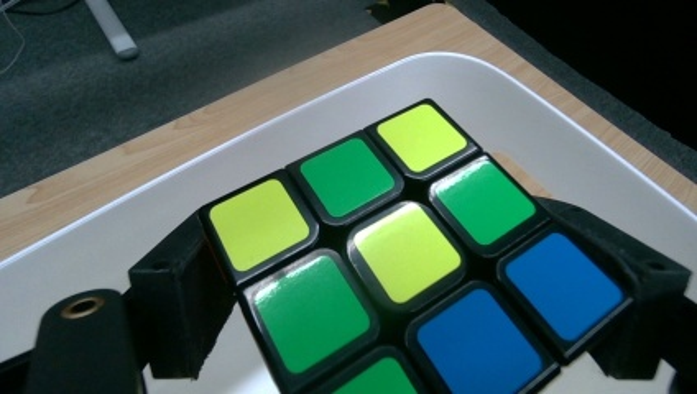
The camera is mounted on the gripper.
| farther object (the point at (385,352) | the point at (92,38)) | The point at (92,38) |
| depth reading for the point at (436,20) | 41.9 cm |
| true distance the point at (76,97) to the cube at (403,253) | 141.9 cm |
